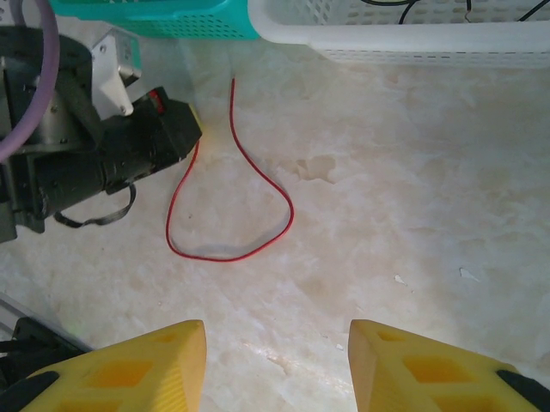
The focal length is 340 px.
What distance is the spot at pixel <278, 21> from the camera at?
a. 527 mm
b. 126 mm
c. 257 mm
d. 61 mm
Answer: c.
What distance is the spot at pixel <309, 381> from the camera at?
a. 1214 mm
b. 2406 mm
c. 612 mm
d. 309 mm
Answer: d.
What distance is the spot at pixel <419, 210> from the camera at?
a. 514 mm
b. 291 mm
c. 1601 mm
d. 907 mm
Answer: b.
What distance is the spot at pixel <507, 378> from the camera at?
a. 128 mm
b. 61 mm
Answer: b.
What distance is the spot at pixel <336, 320> from the camera at?
a. 160 mm
b. 307 mm
Answer: b.
What distance is the spot at pixel <148, 21> from the camera at?
a. 188 mm
b. 355 mm
Answer: b.
